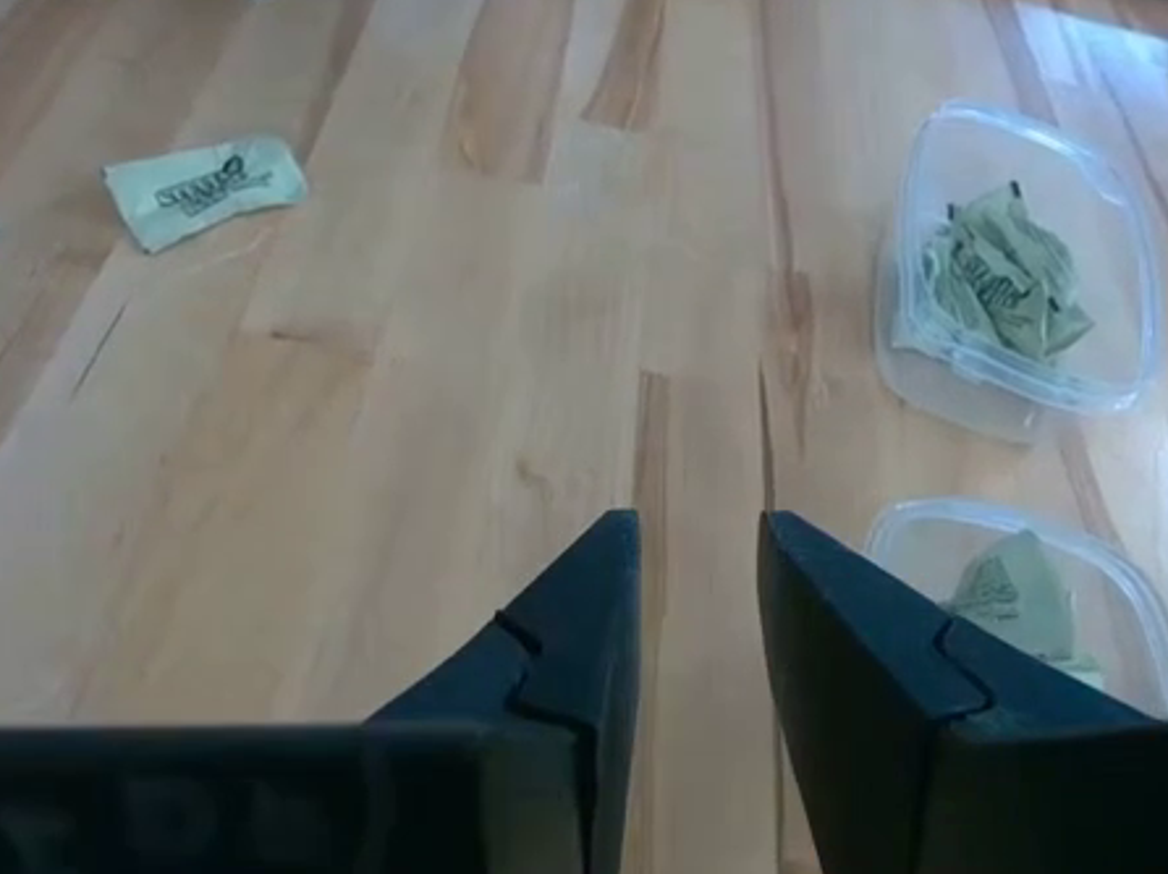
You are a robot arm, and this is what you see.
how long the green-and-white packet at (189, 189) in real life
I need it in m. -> About 0.06 m
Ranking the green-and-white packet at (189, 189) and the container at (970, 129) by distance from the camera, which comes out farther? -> The container
